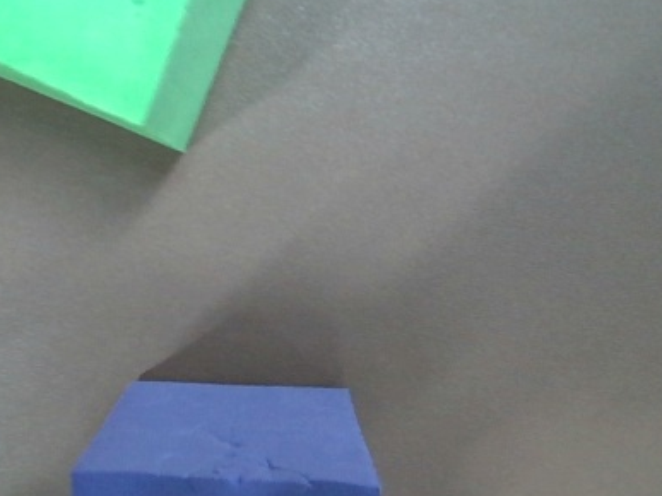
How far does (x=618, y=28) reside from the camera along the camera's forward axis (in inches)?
7.19

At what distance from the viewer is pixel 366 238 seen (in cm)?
18.1

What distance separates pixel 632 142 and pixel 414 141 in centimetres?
5.8

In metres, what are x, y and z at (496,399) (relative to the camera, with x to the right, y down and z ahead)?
(0.046, 0.042, 0.187)

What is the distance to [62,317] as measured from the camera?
0.17 metres

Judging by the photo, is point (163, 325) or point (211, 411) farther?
point (163, 325)

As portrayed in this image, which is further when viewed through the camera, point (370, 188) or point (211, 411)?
point (370, 188)

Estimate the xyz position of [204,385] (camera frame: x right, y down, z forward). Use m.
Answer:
(-0.034, 0.037, 0.176)

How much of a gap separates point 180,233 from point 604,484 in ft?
0.46

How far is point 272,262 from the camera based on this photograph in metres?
0.18

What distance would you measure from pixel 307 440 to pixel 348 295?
0.05m

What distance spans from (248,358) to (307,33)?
88 millimetres

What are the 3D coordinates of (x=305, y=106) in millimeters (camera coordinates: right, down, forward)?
(-7, -37, 177)

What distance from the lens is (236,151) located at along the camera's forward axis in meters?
0.18

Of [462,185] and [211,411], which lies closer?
[211,411]

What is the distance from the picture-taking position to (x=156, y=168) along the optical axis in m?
0.17

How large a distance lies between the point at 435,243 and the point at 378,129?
34 millimetres

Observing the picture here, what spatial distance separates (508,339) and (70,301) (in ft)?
0.40

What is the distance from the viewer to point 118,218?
0.571ft

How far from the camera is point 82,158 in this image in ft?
0.56

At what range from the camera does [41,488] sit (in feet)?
0.58
